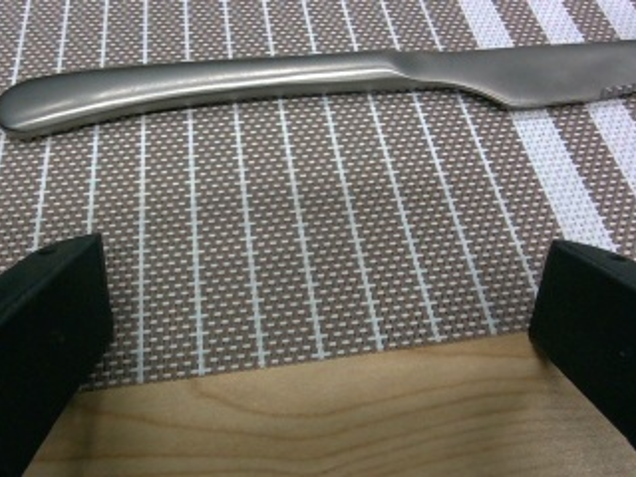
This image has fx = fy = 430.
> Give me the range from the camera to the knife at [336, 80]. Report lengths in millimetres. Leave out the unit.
120
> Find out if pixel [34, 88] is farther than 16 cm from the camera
no
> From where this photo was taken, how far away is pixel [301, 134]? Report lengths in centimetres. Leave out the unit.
11.7
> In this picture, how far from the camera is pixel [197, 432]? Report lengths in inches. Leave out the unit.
3.3
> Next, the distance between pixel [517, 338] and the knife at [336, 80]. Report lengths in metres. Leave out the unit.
0.079
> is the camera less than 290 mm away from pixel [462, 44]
yes
